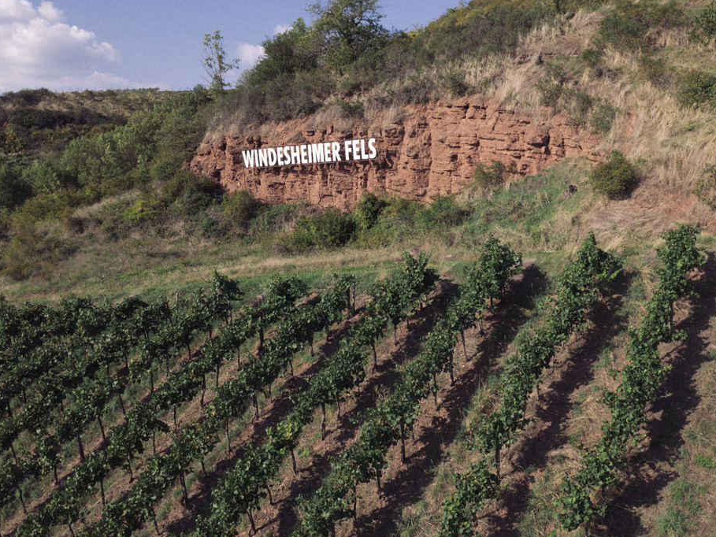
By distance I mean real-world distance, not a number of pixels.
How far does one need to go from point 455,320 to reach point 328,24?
23656 mm

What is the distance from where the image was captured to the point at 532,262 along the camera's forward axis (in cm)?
1515

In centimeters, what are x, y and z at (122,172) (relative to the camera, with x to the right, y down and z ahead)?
(-2008, -821, 4123)

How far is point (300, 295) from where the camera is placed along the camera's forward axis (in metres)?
16.5

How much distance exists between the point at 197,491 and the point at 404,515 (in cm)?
513

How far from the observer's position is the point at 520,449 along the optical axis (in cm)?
1041

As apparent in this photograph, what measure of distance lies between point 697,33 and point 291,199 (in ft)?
65.2

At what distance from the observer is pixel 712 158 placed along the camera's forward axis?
1499 cm

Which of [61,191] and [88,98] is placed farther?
[88,98]

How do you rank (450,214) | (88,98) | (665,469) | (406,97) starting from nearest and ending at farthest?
(665,469) < (450,214) < (406,97) < (88,98)

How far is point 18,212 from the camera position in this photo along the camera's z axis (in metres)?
35.8

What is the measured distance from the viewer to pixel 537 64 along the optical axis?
21.4 meters

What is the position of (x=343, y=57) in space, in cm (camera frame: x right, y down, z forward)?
(-84, -1210, 2814)

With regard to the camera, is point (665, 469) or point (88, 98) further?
point (88, 98)

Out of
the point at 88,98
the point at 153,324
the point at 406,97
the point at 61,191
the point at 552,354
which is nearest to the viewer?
the point at 552,354

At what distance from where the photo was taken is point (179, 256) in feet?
81.3

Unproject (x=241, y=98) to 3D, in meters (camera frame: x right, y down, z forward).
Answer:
(-7.11, -10.32, 29.64)

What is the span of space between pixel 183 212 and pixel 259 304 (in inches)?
551

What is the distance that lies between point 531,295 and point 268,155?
18.4 metres

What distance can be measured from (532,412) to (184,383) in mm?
8953

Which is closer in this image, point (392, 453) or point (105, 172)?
point (392, 453)

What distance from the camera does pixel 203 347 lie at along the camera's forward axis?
1588cm

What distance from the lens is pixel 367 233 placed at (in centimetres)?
2353
